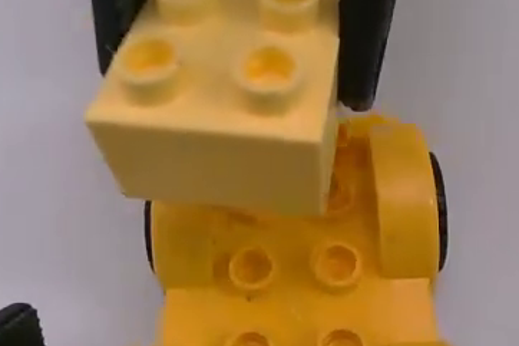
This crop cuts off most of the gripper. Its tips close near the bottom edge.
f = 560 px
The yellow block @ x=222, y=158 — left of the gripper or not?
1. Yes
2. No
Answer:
1. Yes
